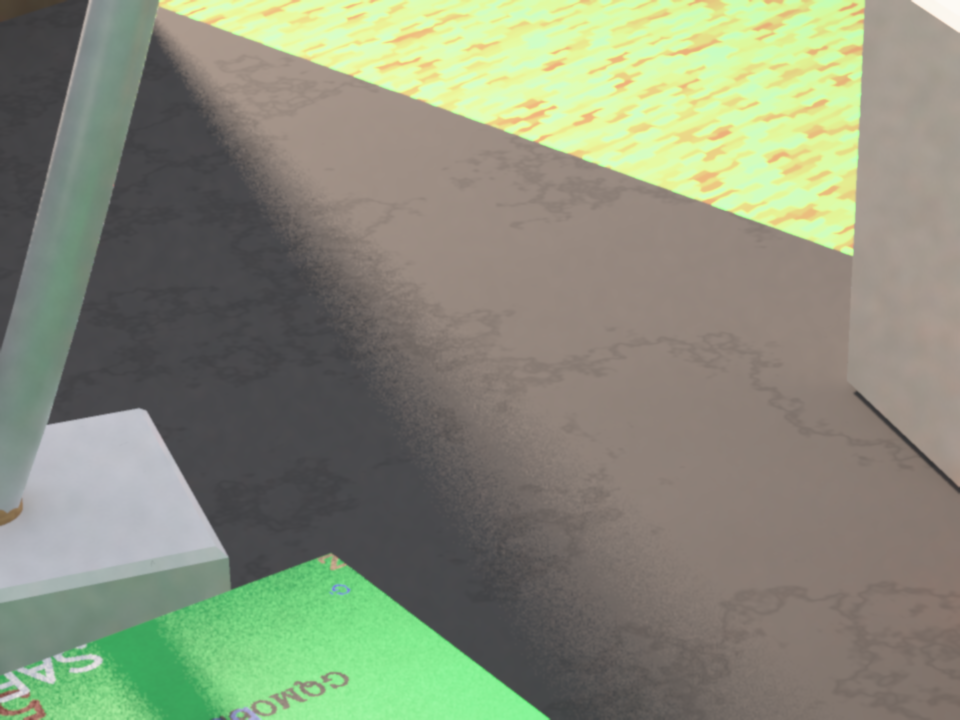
Say the depth of the surface at (374, 98). Give it in m.
=> ~0.855 m
How much distance lies between the surface at (374, 98) and the surface at (442, 191), point to point in m?
=> ~0.074 m
The surface at (137, 694) from the surface at (512, 302), distance in m?
=> ~0.250 m
What's the as-the-crow-flies distance from the surface at (53, 497) to the surface at (847, 235) in m?
=> ~1.666 m
